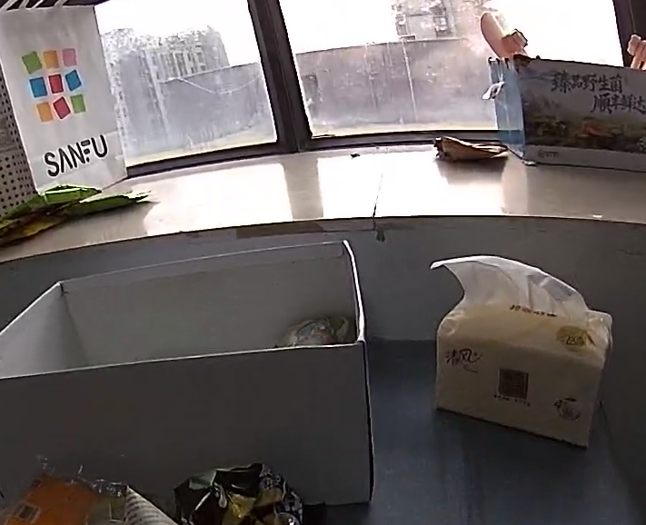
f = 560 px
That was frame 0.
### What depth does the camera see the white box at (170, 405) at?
32.6 cm

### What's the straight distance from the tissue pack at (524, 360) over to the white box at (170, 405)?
25.6 cm

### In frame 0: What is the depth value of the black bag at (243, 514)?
27.6 cm

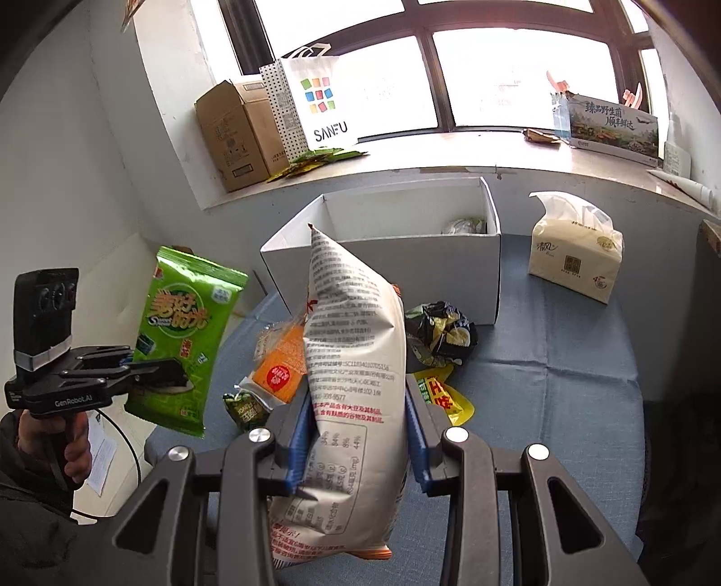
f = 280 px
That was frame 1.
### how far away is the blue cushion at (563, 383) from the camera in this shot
21.5 cm

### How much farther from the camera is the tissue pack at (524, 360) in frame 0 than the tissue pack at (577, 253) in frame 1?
13.0 cm

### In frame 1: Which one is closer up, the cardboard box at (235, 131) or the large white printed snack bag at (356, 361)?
The large white printed snack bag

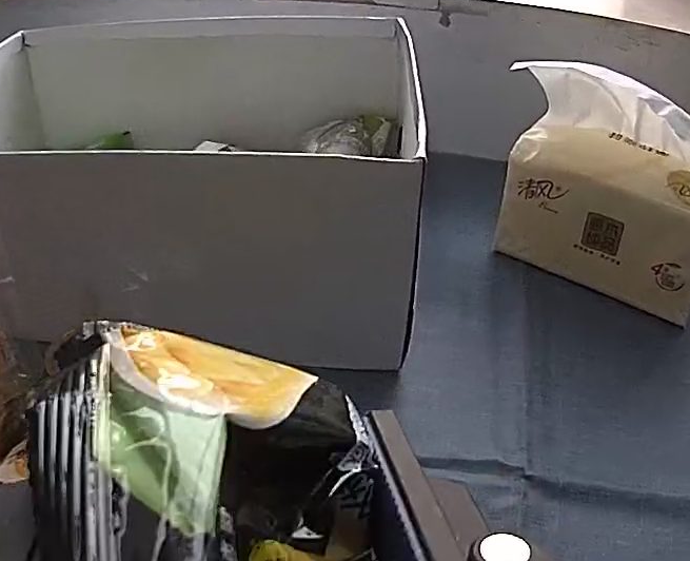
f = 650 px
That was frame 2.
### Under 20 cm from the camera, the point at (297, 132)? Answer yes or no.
No

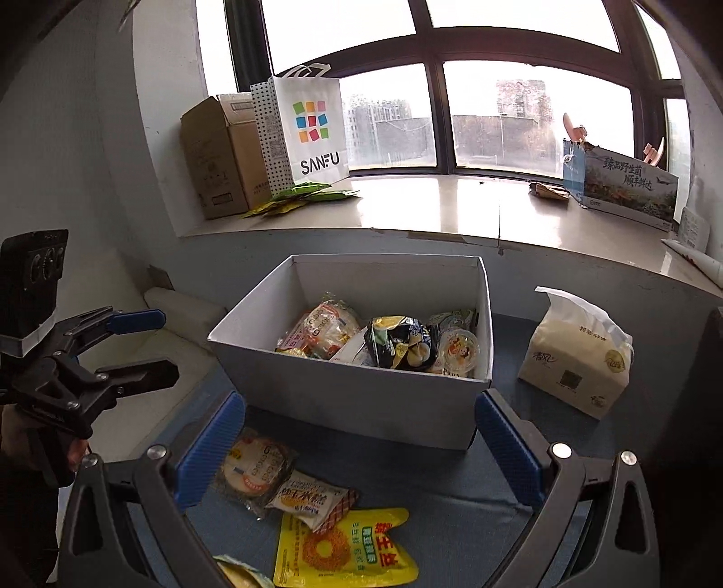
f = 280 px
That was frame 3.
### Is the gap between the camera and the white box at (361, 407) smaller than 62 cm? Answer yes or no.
Yes

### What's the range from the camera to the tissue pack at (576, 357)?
22.7 cm

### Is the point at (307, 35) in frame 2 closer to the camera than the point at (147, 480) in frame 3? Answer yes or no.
No

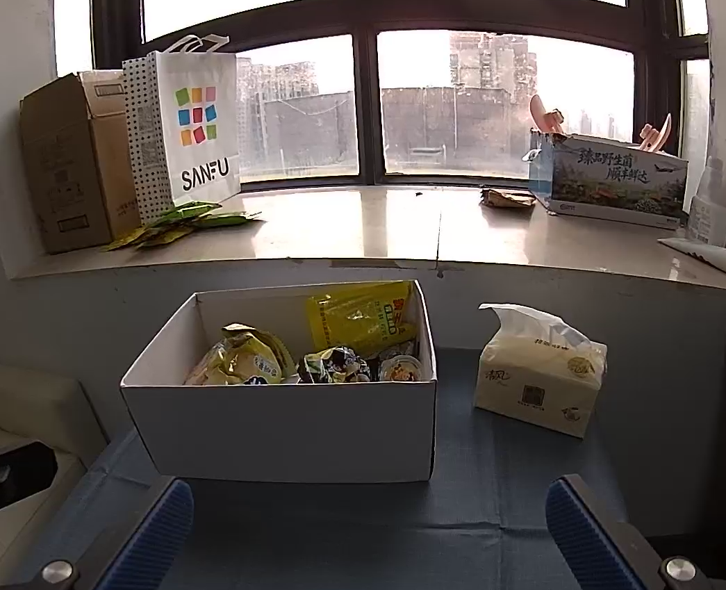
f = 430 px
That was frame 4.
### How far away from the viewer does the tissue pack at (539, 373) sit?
40.8 cm

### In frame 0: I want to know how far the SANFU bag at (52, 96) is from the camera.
92.5 cm

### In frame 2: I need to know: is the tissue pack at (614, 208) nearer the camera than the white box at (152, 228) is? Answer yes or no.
No

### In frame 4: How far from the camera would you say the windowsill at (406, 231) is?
67.2 cm

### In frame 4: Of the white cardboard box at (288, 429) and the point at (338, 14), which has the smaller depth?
The white cardboard box at (288, 429)

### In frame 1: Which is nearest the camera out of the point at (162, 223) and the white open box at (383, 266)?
The white open box at (383, 266)

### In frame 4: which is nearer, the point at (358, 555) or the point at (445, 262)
The point at (358, 555)

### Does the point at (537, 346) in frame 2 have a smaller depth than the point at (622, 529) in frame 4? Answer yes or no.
No

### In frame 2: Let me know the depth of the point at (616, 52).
43.6 cm

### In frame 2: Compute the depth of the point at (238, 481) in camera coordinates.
9.5 cm

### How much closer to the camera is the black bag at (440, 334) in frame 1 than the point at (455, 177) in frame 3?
48.7 cm

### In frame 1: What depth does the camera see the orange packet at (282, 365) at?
28.7 cm

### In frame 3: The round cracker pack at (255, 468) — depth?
25.1 cm

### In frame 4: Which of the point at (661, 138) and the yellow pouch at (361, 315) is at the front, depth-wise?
The yellow pouch at (361, 315)

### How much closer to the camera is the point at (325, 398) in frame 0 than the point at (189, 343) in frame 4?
17.7 cm

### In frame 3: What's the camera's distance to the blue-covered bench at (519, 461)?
6.6 cm

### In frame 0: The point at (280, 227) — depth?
56.8 cm

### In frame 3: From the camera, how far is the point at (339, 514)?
20.4 cm

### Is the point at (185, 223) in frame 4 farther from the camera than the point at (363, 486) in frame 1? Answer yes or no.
Yes

